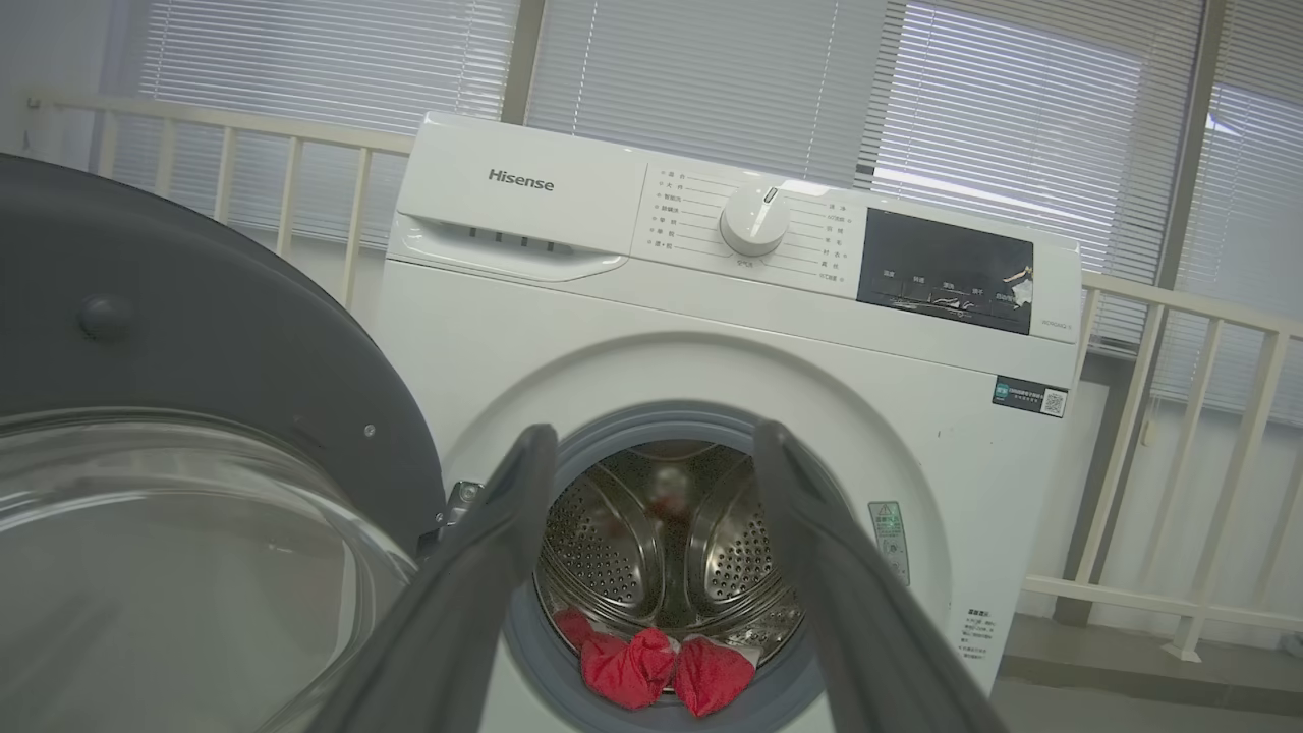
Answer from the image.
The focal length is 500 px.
(1) Determine the vector, in cm, from the camera's origin to the white dial, with components along x right, y down, z forward.
Solution: (8.3, -10.8, 39.9)
(2) Output the position of the drum relative to the camera: x, y, z in cm, axes x right, y down, z forward.
Solution: (-6.5, 27.8, 78.8)
